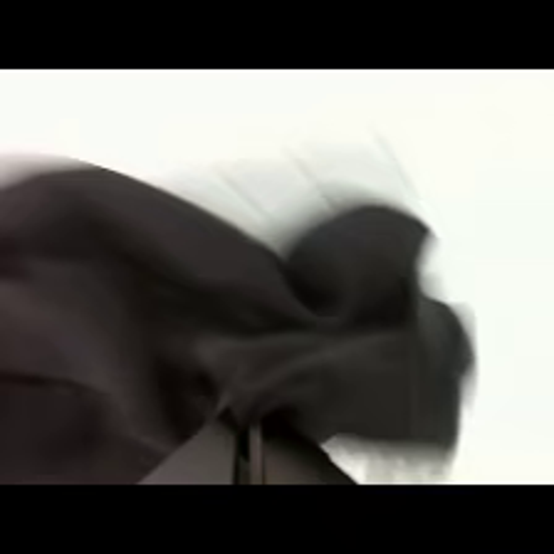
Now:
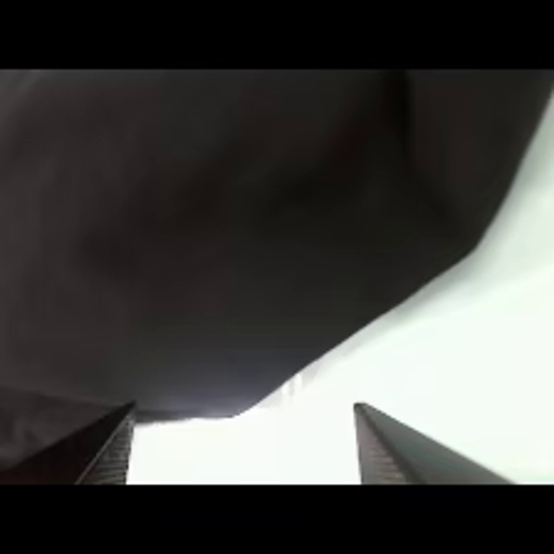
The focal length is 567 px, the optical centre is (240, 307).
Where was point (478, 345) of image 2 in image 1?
out of view
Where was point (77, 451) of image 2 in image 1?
on the gripper
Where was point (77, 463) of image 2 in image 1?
on the gripper
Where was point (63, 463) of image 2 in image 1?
on the gripper
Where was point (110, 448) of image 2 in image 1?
on the gripper
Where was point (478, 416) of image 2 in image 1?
out of view
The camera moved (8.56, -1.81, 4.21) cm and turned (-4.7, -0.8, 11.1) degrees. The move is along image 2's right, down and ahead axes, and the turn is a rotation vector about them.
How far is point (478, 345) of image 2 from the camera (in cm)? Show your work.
In image 1: out of view, so can't triangulate
Estimated depth ≈ 18.1 cm
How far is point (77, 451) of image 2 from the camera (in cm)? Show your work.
In image 1: it moves with the camera, so can't triangulate
Estimated depth ≈ 15.0 cm
